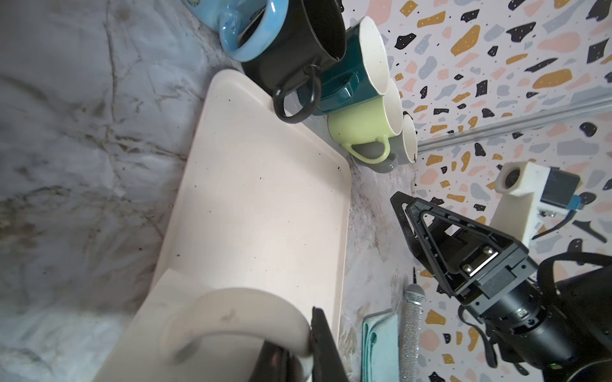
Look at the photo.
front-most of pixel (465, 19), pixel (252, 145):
Pixel (252, 145)
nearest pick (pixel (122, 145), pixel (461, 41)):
Pixel (122, 145)
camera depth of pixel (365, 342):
41 cm
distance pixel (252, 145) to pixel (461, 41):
53 cm
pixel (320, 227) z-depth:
34 cm
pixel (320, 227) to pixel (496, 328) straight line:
22 cm
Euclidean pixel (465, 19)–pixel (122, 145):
62 cm
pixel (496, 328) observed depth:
22 cm
